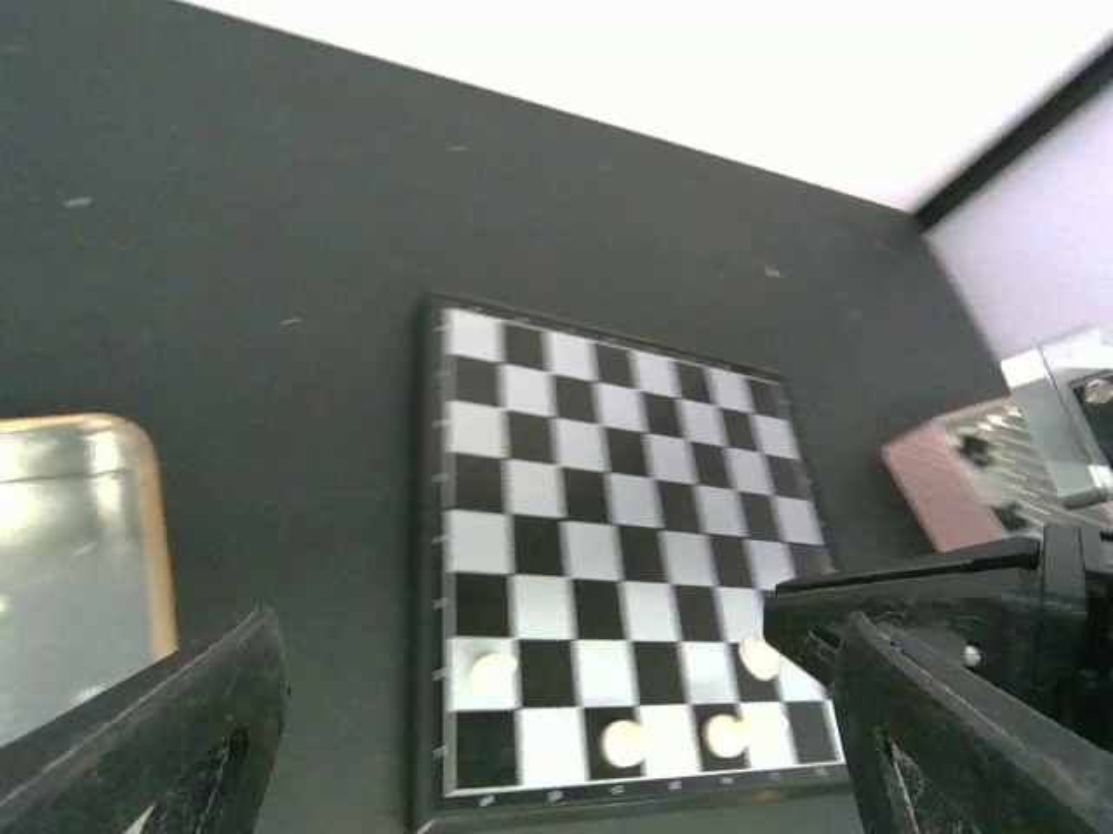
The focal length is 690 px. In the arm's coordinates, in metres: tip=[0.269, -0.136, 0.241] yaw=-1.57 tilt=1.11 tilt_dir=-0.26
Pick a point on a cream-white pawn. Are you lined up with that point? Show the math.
Cream-white pawn: pixel (623, 742)
Spot straight below the gripper: (300, 796)
Error right in the image ~ 0.137 m
Error up in the image ~ 0.028 m
Image right, in the arm's axes = (cos(yaw), sin(yaw)) = (cos(-1.57), sin(-1.57)) = (0.001, -1.000)
Image up, in the arm's axes = (-sin(yaw), cos(yaw)) = (1.000, 0.001)
Move = error right * image right + error up * image up = 0.137 * (0.001, -1.000) + 0.028 * (1.000, 0.001) = (0.028, -0.137) m
Goal = tip + move = (0.269, -0.136) + (0.028, -0.137) = (0.297, -0.273) m
Distance to move = sqrt(0.028**2 + (-0.137)**2) = 0.140 m
Lined up (within 0.02 m)? 0.140 >= 0.02, so no
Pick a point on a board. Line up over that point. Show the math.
Board: pixel (616, 496)
Spot straight below the gripper: (300, 796)
Error right in the image ~ 0.139 m
Error up in the image ~ 0.159 m
Image right, in the arm's axes = (cos(yaw), sin(yaw)) = (cos(-1.57), sin(-1.57)) = (0.001, -1.000)
Image up, in the arm's axes = (-sin(yaw), cos(yaw)) = (1.000, 0.001)
Move = error right * image right + error up * image up = 0.139 * (0.001, -1.000) + 0.159 * (1.000, 0.001) = (0.159, -0.139) m
Goal = tip + move = (0.269, -0.136) + (0.159, -0.139) = (0.428, -0.275) m
Distance to move = sqrt(0.159**2 + (-0.139)**2) = 0.211 m
Already lined up (within 0.02 m)? 0.211 >= 0.02, so no
